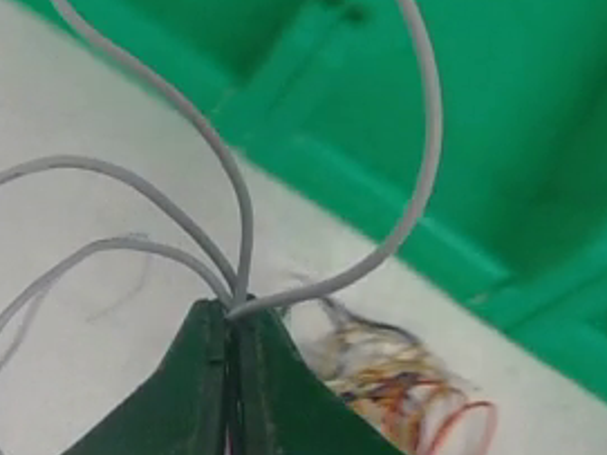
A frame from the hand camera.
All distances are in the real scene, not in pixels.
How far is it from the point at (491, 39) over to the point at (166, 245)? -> It's about 16 cm.
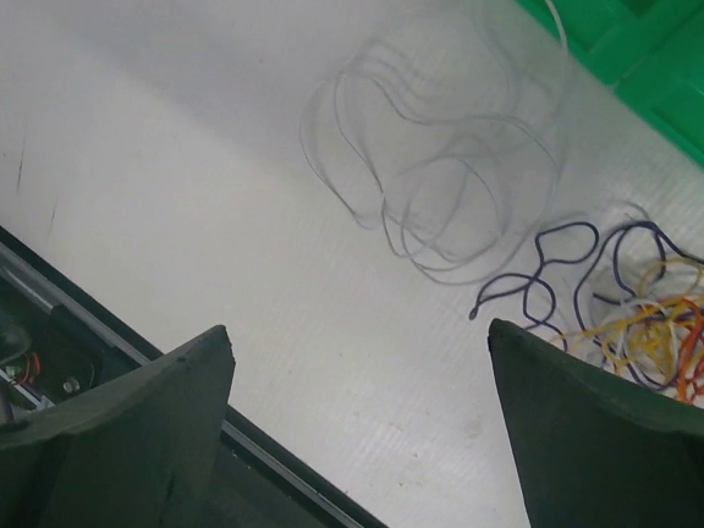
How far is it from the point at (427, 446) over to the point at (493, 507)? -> It's about 6 cm.
